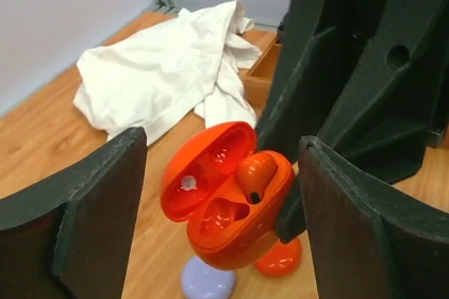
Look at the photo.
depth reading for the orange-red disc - 37 centimeters.
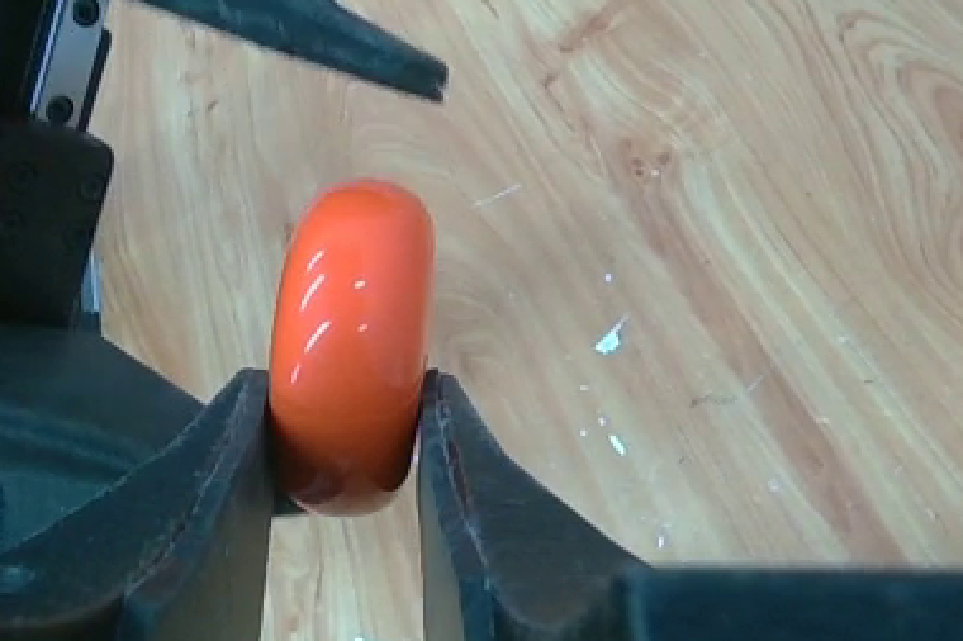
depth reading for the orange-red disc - 12 centimeters.
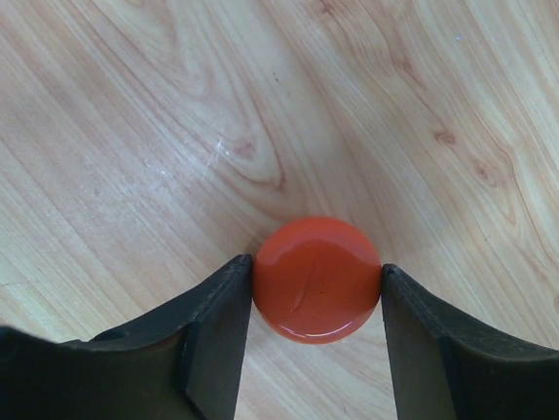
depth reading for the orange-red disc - 14 centimeters.
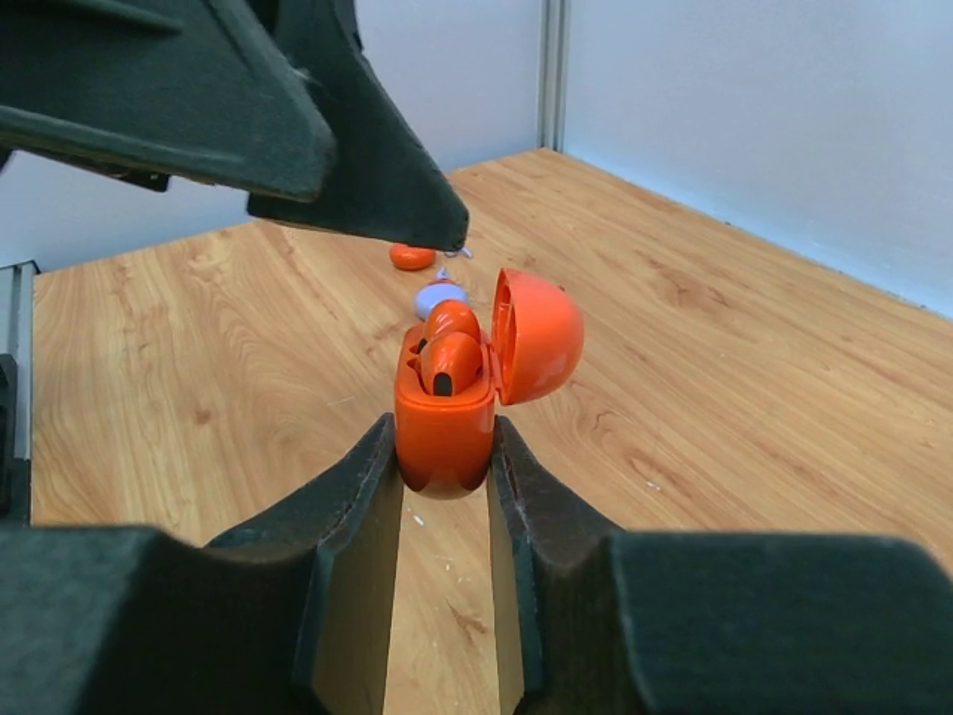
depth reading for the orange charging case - 11 centimeters.
